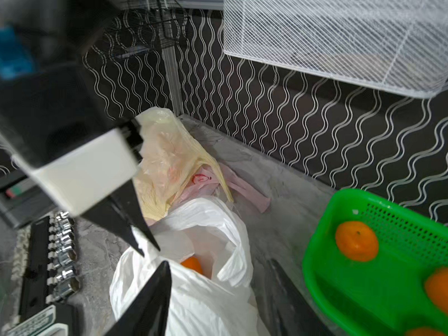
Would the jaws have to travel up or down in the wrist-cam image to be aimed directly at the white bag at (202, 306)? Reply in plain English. In the wrist camera image, pointing straight at the white bag at (202, 306) requires the gripper to move down.
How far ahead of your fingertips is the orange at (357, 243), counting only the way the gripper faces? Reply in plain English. Along the gripper's pointing direction, the orange at (357, 243) lies ahead of the fingertips by 21.6 cm.
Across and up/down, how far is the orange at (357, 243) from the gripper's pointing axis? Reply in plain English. The alignment correction needed for the orange at (357, 243) in the gripper's frame is 27.9 cm right and 21.7 cm down.
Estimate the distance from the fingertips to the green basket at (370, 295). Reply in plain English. Measured from the fingertips, the green basket at (370, 295) is 43.2 cm away.
